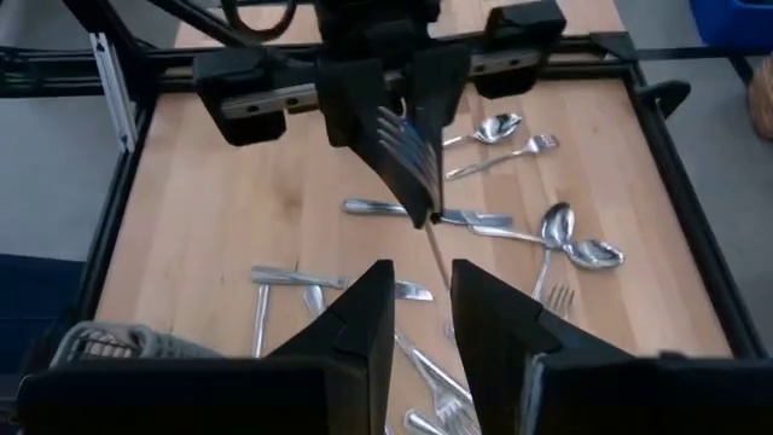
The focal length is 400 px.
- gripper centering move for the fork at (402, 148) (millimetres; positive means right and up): -3, +22
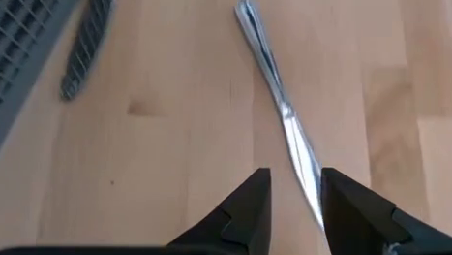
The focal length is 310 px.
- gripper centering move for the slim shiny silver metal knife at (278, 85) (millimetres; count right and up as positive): -1, +1
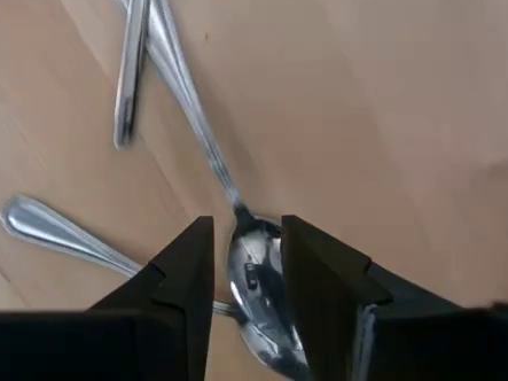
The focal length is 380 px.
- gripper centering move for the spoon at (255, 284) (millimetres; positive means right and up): +10, -56
